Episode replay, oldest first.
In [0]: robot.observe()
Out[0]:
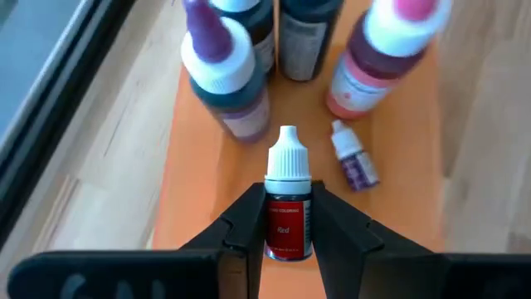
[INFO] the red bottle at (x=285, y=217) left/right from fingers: Left 0.4 cm.
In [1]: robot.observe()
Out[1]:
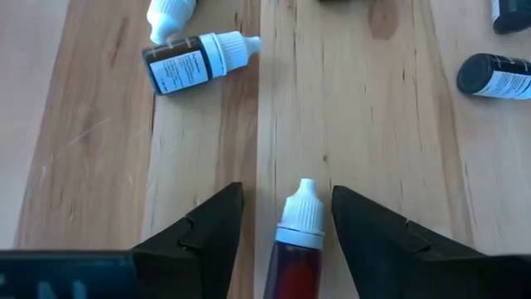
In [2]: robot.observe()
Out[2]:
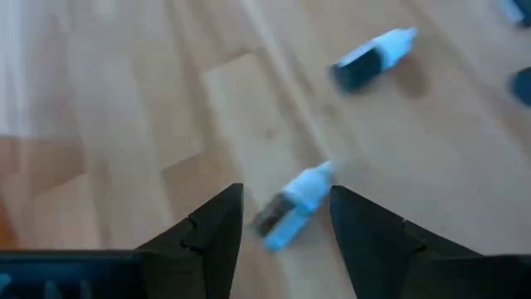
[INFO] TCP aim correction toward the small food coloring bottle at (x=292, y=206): Right 0.2 cm, then down 1.3 cm.
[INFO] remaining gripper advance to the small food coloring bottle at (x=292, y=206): 1.5 cm.
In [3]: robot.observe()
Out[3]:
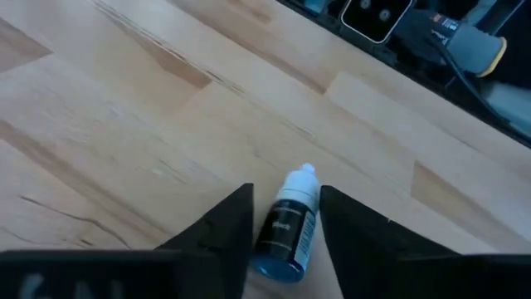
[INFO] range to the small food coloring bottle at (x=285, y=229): 8.9 cm.
